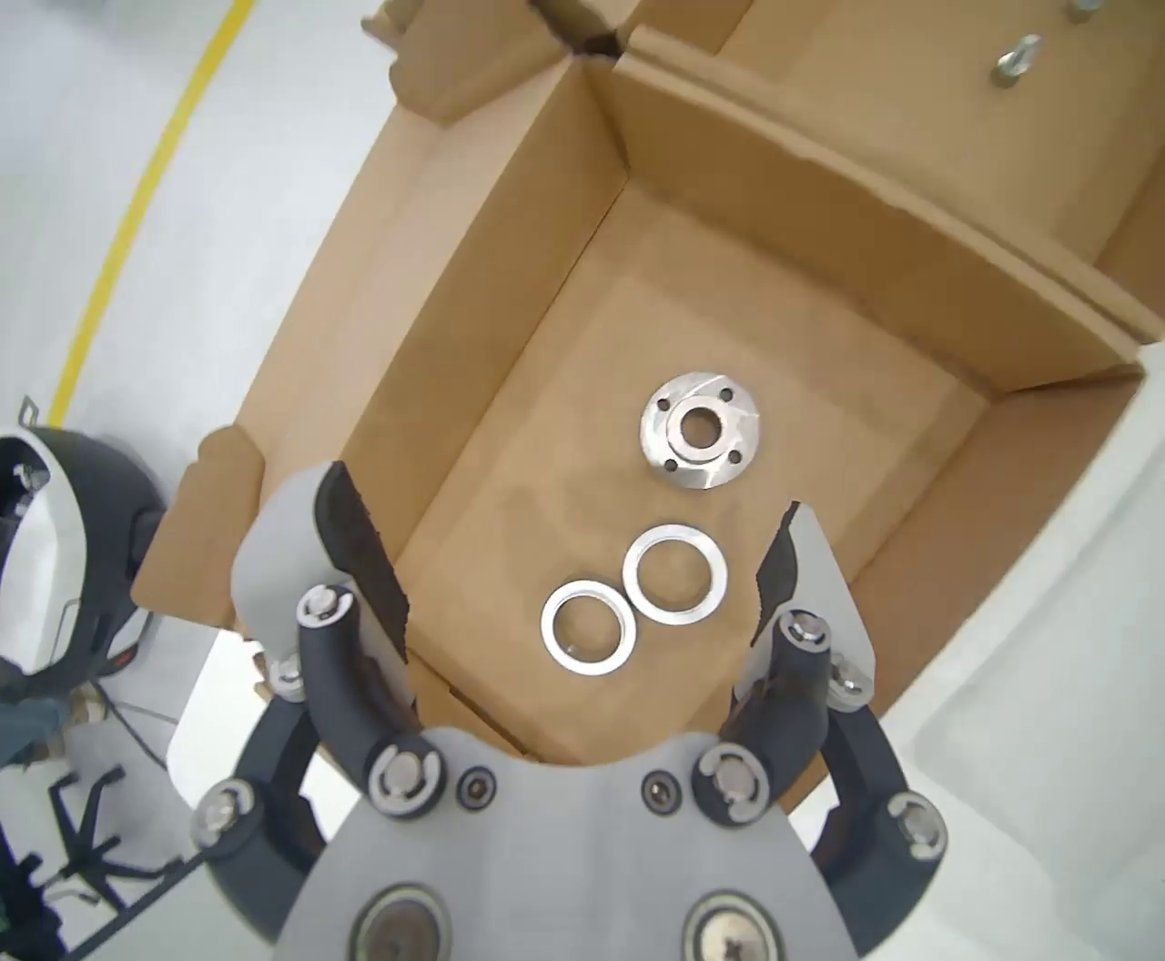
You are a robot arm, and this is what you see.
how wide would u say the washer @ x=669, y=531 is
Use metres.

about 0.049 metres

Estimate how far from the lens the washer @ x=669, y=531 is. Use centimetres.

about 21.1 centimetres

